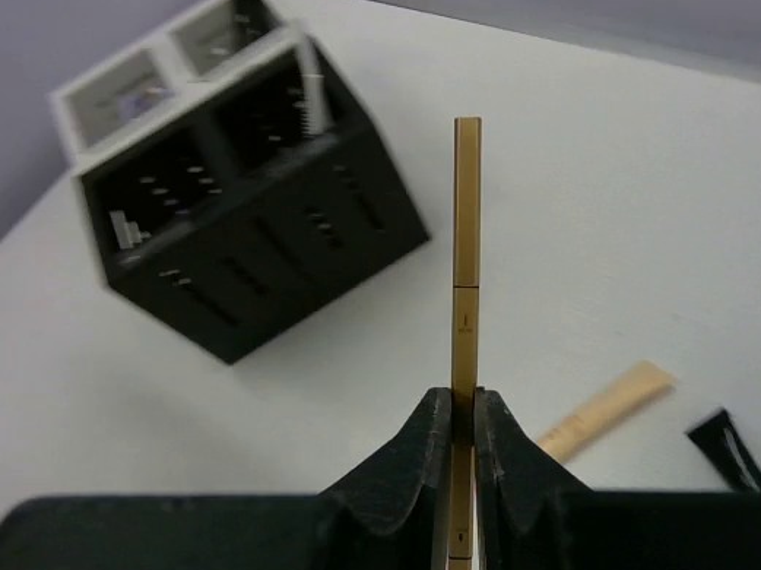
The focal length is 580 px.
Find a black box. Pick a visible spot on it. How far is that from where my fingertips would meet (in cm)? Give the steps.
Where the fingertips would meet: pixel (462, 401), depth ≈ 14.9 cm
Black box: pixel (265, 219), depth ≈ 35.5 cm
Ahead = object depth - fingertip depth = 35.5 - 14.9 = 20.6 cm
Right of the fingertips ≈ -12.2 cm
Down from the fingertips ≈ -8.3 cm
Total distance = √(ahead² + right² + down²) = √(20.6² + (-12.2)² + (-8.3)²) = 25.3 cm
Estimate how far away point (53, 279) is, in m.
0.533
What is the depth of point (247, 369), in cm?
43.9
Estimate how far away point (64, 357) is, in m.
0.487
